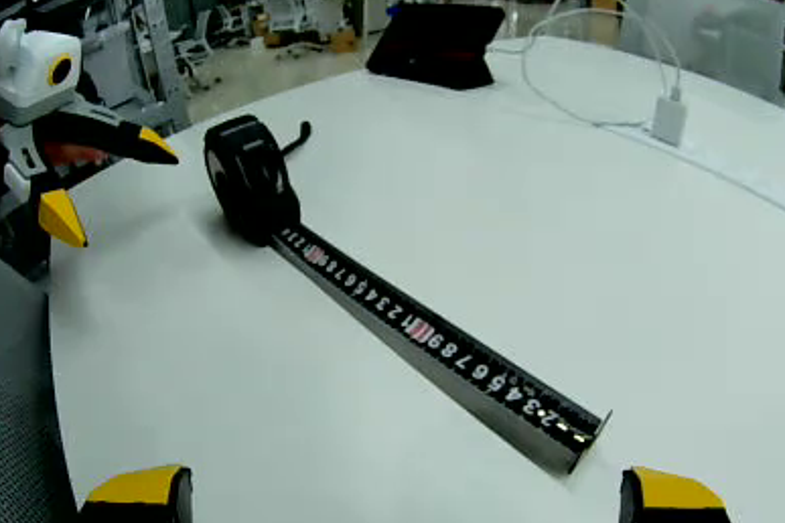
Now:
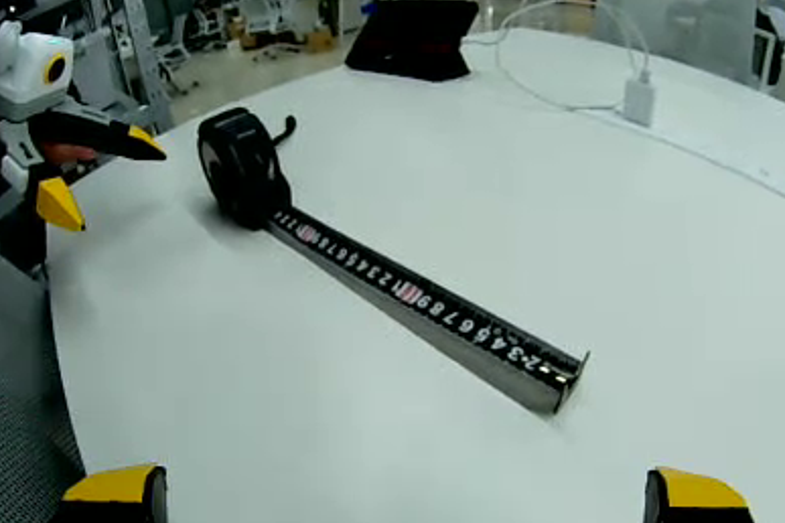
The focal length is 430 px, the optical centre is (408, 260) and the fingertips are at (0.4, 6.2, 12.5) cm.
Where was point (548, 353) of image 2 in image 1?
[566, 408]
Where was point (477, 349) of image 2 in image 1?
[491, 400]
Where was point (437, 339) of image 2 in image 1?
[448, 384]
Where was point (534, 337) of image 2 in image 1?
[552, 389]
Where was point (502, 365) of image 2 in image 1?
[517, 420]
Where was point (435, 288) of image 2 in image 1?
[448, 327]
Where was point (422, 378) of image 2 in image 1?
[427, 411]
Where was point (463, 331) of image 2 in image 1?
[476, 378]
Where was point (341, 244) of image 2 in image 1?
[350, 269]
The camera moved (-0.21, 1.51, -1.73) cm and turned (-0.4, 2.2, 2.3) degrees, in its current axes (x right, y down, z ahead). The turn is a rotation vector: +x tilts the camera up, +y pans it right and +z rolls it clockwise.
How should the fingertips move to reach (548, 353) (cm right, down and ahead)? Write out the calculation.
Same point in image 1: (566, 408)
Lens distortion: too large to triangulate
Estimated depth ~ 18.9 cm
Right of the camera ~ 6.5 cm
Down from the camera ~ 4.3 cm
Offset = (right, down, depth) - fingertips = (6.5, 4.3, 18.9) - (0.4, 6.2, 12.5) = (6.1, -1.9, 6.4) cm
Between the fingers? no
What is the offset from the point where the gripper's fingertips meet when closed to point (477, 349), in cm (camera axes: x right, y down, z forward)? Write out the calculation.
Same point in image 1: (491, 400)
Lens distortion: too large to triangulate
Estimated depth ~ 20.0 cm
Right of the camera ~ 3.3 cm
Down from the camera ~ 4.3 cm
Offset = (right, down, depth) - fingertips = (3.3, 4.3, 20.0) - (0.4, 6.2, 12.5) = (2.9, -1.9, 7.5) cm
Between the fingers? no
